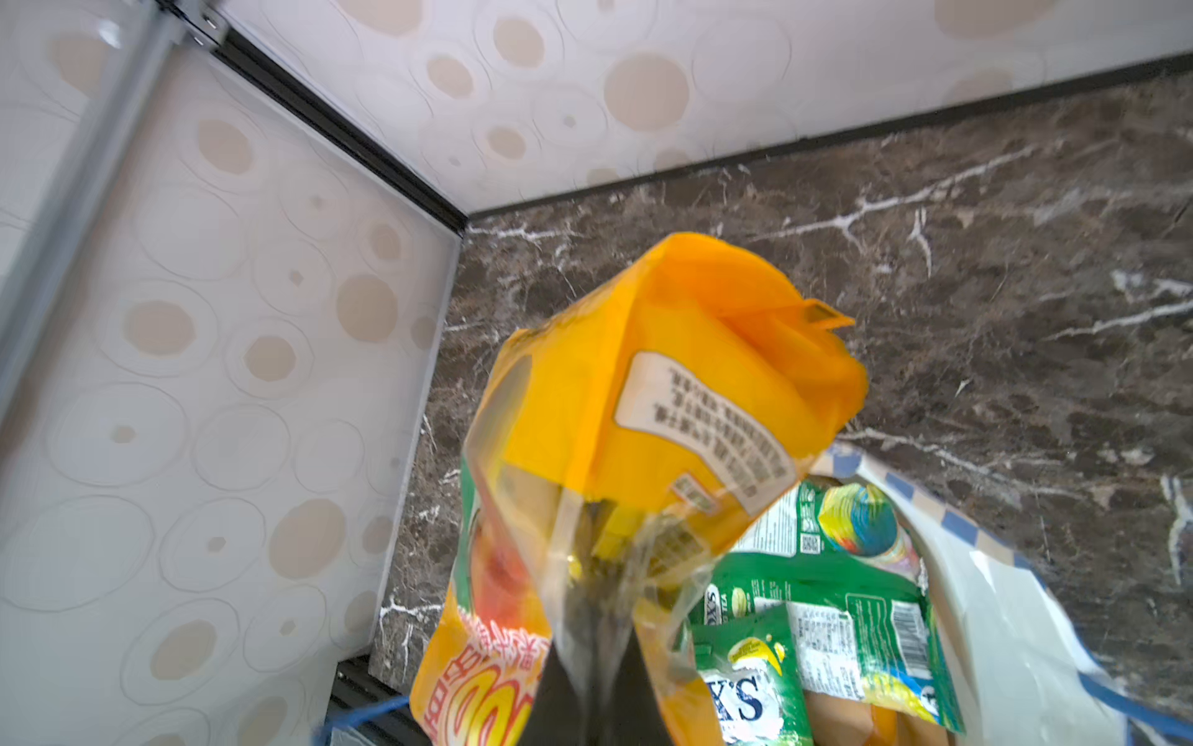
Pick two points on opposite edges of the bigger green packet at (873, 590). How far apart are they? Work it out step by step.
Real size: about 10.8 cm
Endpoints: (815, 692), (907, 533)
Apparent size = sqrt((907 - 815)^2 + (692 - 533)^2) = 184 px
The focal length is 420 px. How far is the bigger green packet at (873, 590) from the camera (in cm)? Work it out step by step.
Depth = focal length * real size / apparent size = 420 * 10.8 / 184 = 24.7 cm
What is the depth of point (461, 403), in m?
0.665
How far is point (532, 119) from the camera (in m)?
0.577
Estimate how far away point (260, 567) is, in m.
0.559
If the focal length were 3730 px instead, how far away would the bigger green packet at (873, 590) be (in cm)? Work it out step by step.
Depth = focal length * real size / apparent size = 3730 * 10.8 / 184 = 218.9 cm
